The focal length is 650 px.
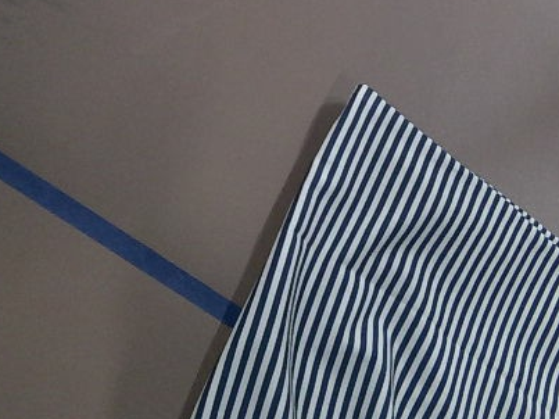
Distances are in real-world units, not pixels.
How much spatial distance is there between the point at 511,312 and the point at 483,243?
1.62 inches

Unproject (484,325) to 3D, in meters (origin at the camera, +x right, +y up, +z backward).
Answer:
(0.108, -0.061, -0.336)

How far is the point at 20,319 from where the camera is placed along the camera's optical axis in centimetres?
26.7

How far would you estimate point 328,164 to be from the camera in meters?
0.325

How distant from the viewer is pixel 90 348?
0.273 meters

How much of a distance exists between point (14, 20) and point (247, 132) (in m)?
0.118

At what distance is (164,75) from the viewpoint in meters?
0.315

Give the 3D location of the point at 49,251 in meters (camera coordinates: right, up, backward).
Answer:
(-0.096, -0.018, -0.277)

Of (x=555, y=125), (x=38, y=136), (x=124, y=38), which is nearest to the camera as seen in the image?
(x=38, y=136)

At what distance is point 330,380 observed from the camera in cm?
29.8

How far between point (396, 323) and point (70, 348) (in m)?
0.151

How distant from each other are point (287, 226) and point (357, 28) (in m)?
0.128

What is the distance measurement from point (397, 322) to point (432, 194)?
0.224ft

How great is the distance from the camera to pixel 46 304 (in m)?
0.272

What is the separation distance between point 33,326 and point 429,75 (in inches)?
9.69

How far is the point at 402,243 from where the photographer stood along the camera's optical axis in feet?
1.070

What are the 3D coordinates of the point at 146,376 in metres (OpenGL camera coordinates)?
(-0.056, -0.070, -0.278)

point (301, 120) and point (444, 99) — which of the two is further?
point (444, 99)

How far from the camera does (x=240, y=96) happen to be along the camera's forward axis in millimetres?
326

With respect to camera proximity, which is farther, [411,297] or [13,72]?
[411,297]

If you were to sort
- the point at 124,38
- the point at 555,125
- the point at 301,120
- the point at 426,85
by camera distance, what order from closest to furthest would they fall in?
1. the point at 124,38
2. the point at 301,120
3. the point at 426,85
4. the point at 555,125

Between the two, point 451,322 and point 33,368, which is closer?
point 33,368

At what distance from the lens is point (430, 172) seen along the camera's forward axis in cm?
33.5
